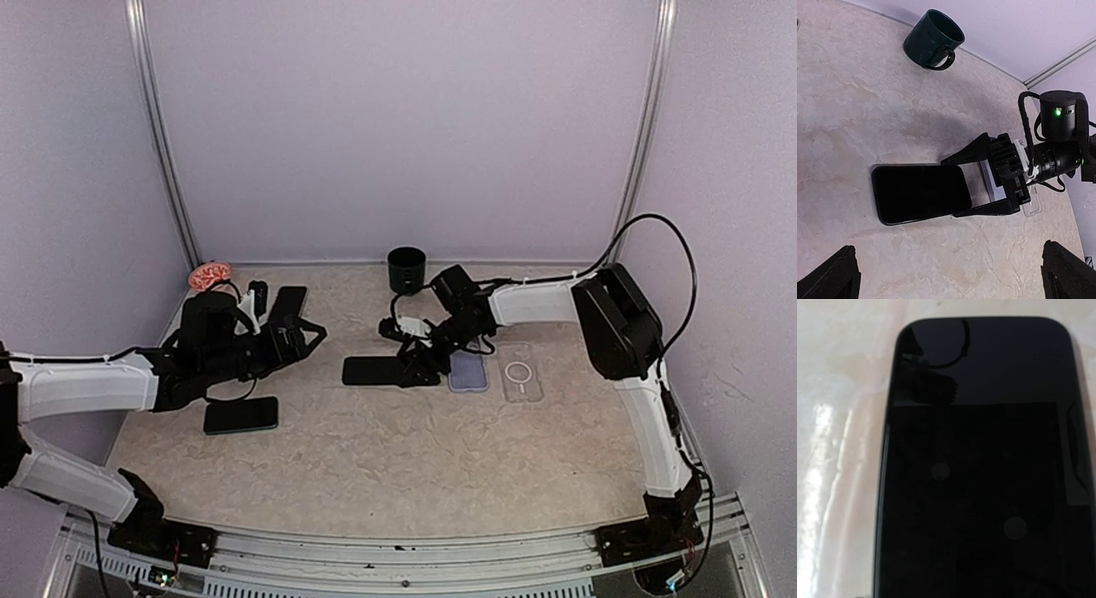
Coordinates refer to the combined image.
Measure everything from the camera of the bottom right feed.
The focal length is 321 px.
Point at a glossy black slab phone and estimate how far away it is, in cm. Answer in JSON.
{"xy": [986, 485], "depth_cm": 10.3}
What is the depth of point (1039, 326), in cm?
12.9
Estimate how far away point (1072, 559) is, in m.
0.095
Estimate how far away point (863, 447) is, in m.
0.118
